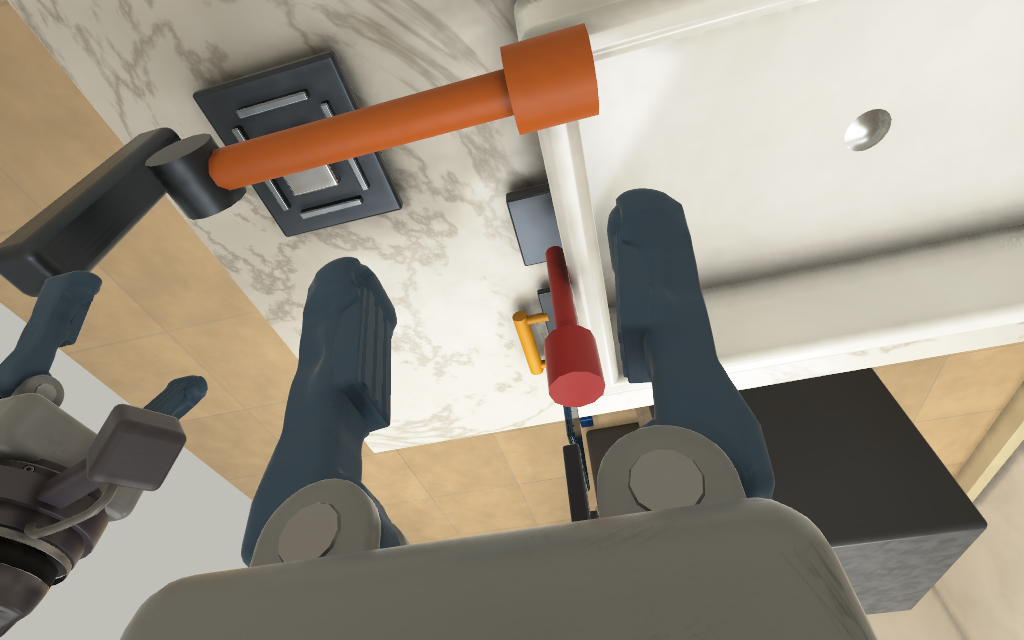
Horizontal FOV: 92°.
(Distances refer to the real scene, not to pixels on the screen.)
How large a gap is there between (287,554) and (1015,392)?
326.0cm

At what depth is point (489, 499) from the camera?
2.837m

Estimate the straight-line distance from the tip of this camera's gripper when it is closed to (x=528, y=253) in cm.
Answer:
45.5

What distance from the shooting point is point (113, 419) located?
0.185 meters

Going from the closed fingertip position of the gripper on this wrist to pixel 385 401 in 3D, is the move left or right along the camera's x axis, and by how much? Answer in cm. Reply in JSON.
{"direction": "left", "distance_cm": 2.2}

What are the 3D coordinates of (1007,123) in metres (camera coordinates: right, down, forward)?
(0.498, -0.197, 0.500)

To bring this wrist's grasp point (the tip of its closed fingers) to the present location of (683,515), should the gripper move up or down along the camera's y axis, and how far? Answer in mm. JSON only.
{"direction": "down", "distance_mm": 32}

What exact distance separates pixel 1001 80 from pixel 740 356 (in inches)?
13.75

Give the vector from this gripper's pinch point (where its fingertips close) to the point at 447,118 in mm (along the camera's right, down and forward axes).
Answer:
(-35, -110, 183)

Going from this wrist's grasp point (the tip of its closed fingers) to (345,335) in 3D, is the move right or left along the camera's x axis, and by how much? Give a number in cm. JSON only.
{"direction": "left", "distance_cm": 3.0}

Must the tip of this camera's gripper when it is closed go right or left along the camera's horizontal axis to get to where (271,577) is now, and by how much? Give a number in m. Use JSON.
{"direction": "left", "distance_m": 0.021}

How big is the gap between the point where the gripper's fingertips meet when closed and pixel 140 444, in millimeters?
158

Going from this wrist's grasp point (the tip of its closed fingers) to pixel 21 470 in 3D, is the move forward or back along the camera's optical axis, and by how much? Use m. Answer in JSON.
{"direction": "forward", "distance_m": 0.077}

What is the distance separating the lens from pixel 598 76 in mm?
457

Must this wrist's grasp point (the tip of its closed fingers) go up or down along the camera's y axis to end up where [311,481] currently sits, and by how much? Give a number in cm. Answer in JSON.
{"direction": "down", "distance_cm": 4.0}

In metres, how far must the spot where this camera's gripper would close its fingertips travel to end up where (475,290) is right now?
0.522

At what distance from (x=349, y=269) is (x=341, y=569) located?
7.6 cm

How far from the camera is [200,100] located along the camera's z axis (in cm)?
45.3

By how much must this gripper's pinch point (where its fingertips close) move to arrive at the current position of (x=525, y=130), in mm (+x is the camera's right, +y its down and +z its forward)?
(13, -104, 187)

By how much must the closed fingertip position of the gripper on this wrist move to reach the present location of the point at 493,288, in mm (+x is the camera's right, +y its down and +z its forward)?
(-19, -27, 519)
